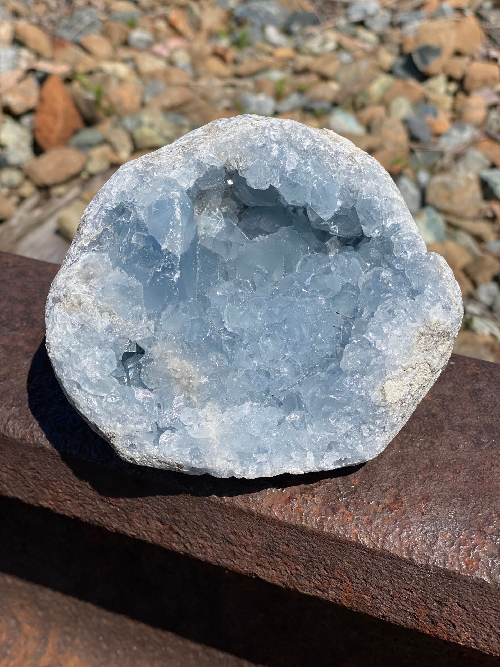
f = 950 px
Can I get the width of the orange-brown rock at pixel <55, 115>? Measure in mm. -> 30 mm
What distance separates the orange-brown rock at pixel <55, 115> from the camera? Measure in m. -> 0.625 m
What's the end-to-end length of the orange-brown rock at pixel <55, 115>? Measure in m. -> 0.047 m
